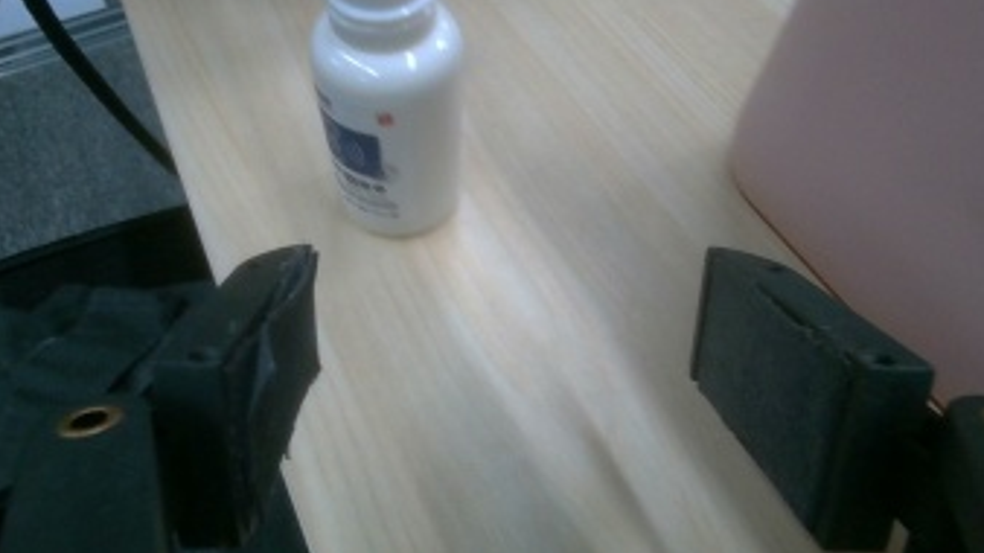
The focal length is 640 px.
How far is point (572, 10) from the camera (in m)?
0.21
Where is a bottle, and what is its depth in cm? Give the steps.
Location: (391, 100)
Edge pixels: (312, 66), (458, 66)
Apparent size = 458 − 312 = 146 px
Real size ≈ 2.8 cm
Depth = focal length × real size ÷ apparent size = 640 × 2.8 ÷ 146 = 12.3 cm
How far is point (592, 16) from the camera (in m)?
0.21
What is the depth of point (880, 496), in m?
0.07
